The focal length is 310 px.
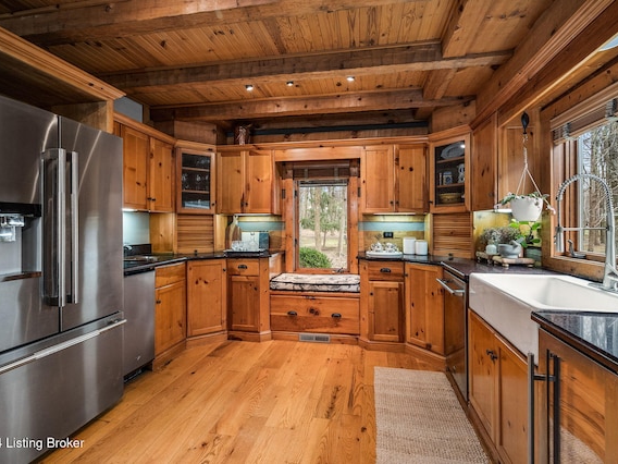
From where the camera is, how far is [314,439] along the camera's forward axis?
188cm

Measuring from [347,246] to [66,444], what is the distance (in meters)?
3.09

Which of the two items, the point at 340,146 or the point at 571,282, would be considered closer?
the point at 571,282

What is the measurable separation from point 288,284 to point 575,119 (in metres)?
2.78

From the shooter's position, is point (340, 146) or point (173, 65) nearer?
point (173, 65)

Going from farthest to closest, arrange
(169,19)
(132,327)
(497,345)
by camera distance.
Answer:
1. (132,327)
2. (169,19)
3. (497,345)

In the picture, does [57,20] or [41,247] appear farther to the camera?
[57,20]

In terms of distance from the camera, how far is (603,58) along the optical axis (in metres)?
1.67

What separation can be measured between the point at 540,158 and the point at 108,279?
128 inches

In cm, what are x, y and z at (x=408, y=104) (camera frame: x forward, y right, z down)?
(321, 103, -132)

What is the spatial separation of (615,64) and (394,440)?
7.90 feet

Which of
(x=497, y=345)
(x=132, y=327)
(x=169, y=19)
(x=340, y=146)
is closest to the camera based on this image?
(x=497, y=345)

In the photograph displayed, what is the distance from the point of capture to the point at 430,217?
3462 millimetres

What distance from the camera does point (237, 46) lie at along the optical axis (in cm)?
243

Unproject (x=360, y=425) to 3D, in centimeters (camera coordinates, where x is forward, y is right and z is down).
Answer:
(200, 33, 125)

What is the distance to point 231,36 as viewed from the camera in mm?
2295

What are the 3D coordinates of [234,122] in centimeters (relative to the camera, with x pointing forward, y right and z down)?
(412, -98, -144)

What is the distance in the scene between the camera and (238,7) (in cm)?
183

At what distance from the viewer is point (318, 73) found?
2.57 meters

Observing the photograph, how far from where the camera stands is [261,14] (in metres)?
1.88

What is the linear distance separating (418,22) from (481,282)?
176 cm

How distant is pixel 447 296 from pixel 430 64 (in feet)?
6.07

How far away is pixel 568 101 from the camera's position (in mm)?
2062
